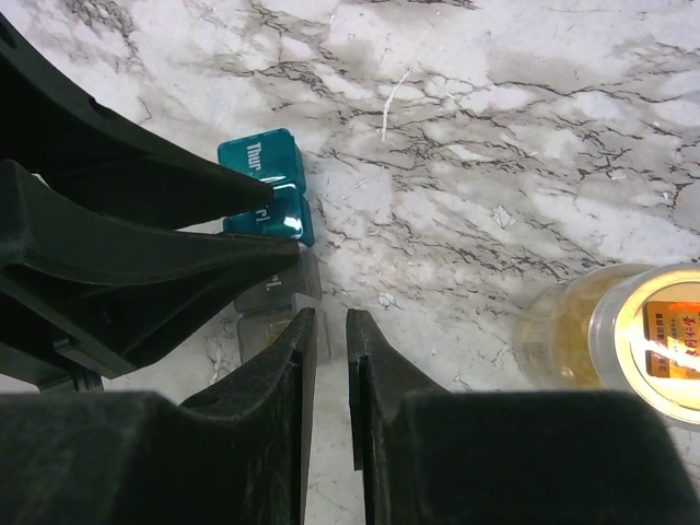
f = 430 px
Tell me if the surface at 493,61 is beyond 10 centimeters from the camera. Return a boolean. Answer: true
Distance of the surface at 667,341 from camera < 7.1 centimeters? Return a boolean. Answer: false
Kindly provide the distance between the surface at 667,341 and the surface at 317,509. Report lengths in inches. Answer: 6.4 inches
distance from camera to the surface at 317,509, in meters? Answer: 0.197 meters
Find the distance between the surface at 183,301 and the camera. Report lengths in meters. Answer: 0.152 meters
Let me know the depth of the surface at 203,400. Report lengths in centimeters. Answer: 7.3 centimeters
